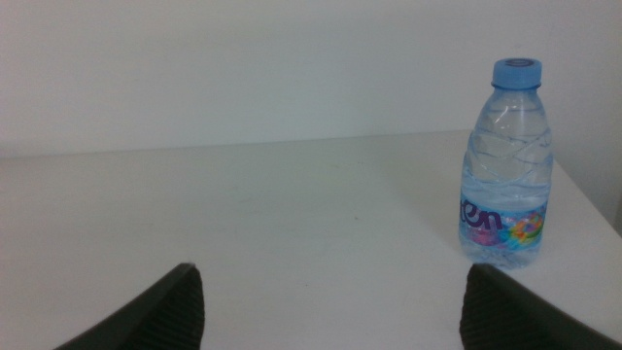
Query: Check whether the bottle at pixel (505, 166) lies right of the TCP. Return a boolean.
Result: True
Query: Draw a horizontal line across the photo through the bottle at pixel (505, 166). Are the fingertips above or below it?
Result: Below
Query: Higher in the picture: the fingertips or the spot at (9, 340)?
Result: The fingertips
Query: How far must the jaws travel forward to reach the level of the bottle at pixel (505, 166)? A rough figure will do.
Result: Around 0.20 m
